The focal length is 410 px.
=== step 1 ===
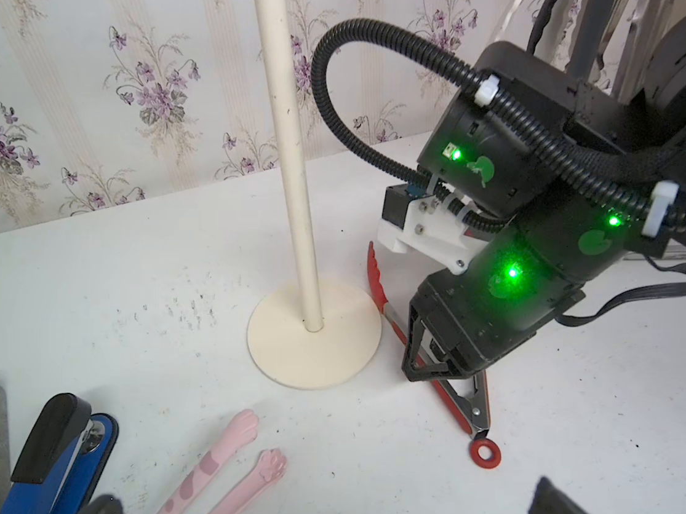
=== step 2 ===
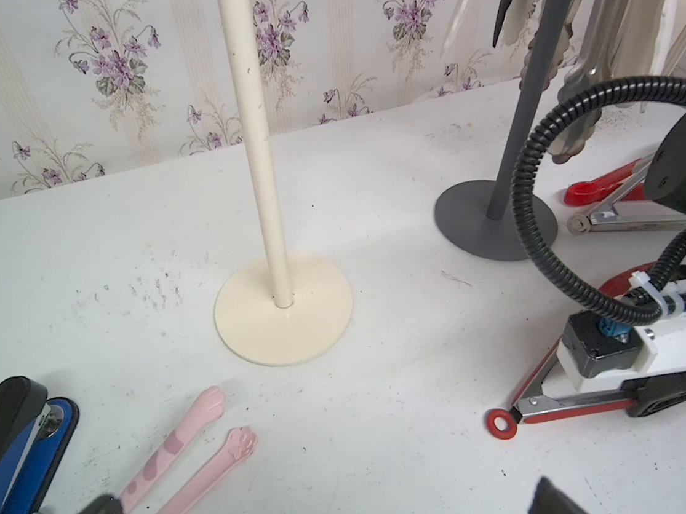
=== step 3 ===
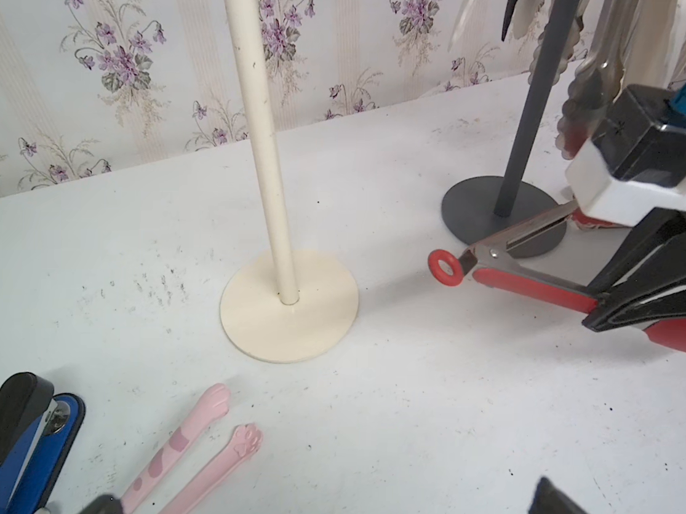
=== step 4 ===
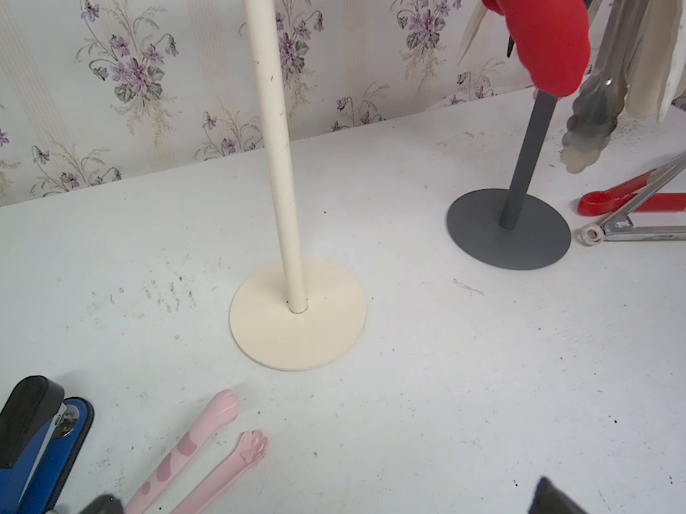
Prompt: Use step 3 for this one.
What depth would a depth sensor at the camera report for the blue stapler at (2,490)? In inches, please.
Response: It's 10.4 inches away.

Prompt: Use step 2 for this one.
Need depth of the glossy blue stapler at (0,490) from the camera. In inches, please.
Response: That's 10.5 inches.

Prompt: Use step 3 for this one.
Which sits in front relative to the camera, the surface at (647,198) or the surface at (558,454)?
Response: The nearer one is the surface at (647,198).

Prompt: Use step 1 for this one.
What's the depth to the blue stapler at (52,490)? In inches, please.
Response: About 11.3 inches.

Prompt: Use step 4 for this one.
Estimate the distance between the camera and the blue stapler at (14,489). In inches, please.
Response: About 10.6 inches.

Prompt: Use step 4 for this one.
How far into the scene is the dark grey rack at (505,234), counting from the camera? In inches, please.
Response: Close to 19.3 inches.

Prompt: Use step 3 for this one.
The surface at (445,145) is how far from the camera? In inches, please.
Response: The surface at (445,145) sits about 23.9 inches away.

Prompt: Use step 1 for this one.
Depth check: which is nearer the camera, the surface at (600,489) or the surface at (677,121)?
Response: The surface at (677,121) sits closer.

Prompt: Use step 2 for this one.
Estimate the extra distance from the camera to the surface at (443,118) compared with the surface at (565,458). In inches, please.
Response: It's 14.4 inches farther away.

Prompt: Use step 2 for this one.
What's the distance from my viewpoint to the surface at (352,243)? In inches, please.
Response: Estimated at 18.9 inches.

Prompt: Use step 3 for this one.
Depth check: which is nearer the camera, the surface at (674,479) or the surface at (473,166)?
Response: The surface at (674,479) is nearer.

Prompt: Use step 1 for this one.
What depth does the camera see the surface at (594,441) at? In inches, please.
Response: Roughly 13.2 inches.

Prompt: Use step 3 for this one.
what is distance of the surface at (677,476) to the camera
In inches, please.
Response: Roughly 11.9 inches.

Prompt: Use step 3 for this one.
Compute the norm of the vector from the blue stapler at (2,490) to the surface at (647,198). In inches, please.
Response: Best guess: 15.8 inches.

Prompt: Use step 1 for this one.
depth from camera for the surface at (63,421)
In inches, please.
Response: Roughly 12.0 inches from the viewpoint.

